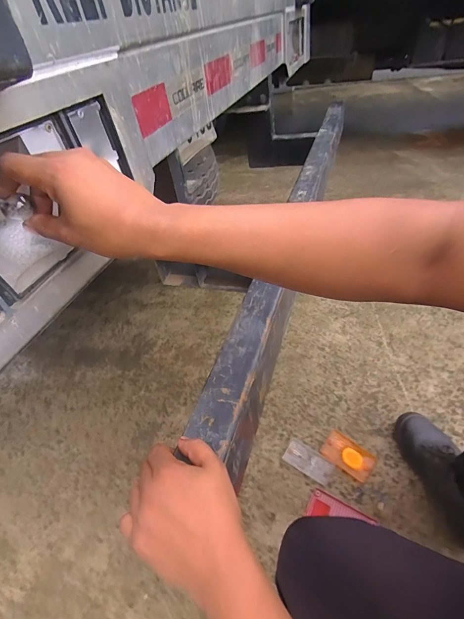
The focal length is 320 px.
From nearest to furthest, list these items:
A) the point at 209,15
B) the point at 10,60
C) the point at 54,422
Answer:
the point at 10,60, the point at 209,15, the point at 54,422

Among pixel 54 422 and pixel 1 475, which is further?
pixel 54 422

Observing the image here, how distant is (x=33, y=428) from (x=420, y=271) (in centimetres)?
111.5

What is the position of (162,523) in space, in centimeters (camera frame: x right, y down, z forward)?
(-6.1, 18.7, 27.8)

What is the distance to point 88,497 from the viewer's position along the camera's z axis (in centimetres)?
81.6

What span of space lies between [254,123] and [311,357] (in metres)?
0.808

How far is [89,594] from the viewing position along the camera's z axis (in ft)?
2.214

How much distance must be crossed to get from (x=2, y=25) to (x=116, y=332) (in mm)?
1105

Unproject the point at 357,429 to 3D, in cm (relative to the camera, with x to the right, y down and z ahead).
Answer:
(33.8, 32.2, 85.5)

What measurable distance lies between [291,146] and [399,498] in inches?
42.63

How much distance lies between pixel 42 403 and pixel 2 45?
1067 millimetres

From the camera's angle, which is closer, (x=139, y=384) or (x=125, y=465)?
(x=125, y=465)

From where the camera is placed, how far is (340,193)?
175.9cm

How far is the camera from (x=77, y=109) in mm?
336

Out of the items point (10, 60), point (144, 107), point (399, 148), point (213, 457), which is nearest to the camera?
point (10, 60)

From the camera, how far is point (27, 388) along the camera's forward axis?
3.582ft

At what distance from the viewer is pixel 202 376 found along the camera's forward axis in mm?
1046

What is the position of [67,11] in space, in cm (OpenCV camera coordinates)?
(-15.4, -27.9, 29.8)

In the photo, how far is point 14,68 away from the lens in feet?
0.706

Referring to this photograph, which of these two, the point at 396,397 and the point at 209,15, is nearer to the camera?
the point at 209,15

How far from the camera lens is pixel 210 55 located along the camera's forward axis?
1.921 feet

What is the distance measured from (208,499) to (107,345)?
1012mm

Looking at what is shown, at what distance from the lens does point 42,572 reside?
0.711m
